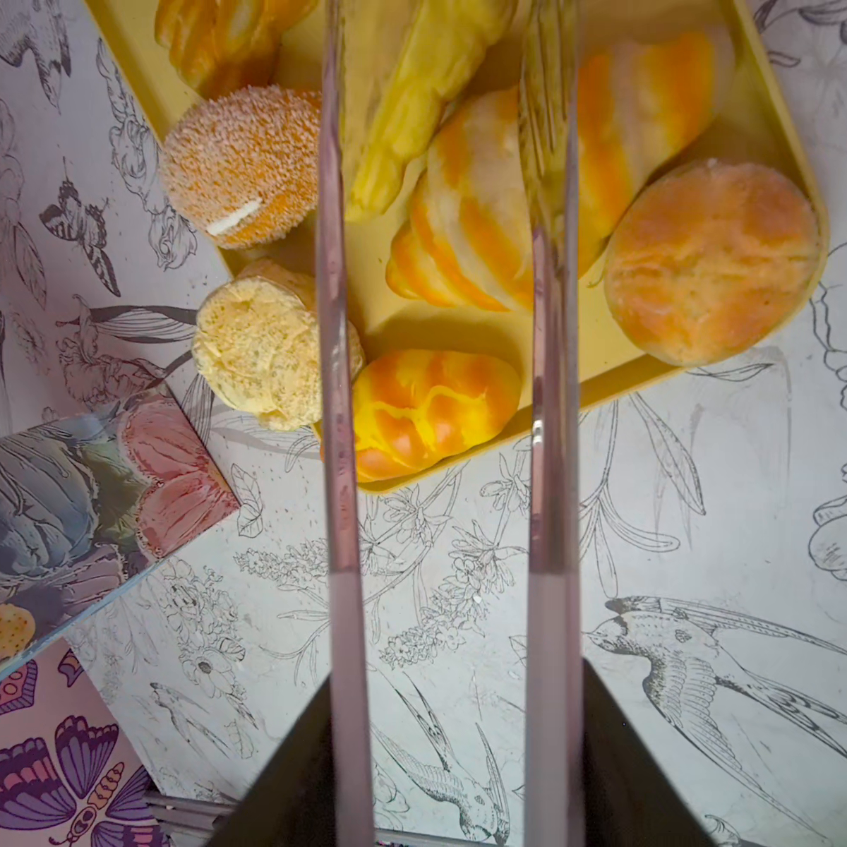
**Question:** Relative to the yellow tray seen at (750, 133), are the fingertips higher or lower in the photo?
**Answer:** lower

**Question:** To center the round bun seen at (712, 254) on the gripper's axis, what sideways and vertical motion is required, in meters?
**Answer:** 0.081 meters to the right, 0.062 meters up

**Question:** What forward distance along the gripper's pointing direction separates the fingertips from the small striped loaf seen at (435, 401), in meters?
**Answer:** 0.146 meters

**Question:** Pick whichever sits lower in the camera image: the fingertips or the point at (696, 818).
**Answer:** the point at (696, 818)

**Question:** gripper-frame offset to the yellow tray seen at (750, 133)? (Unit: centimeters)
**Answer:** 10.1 centimeters to the right, 9.6 centimeters up, 13.2 centimeters forward

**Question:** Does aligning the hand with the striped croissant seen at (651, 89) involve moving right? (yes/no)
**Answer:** yes

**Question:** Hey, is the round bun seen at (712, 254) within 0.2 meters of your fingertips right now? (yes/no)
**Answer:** yes

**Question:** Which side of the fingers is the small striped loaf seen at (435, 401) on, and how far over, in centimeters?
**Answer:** 1.5 centimeters to the left

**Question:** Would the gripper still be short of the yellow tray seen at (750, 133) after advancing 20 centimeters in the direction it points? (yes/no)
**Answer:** no

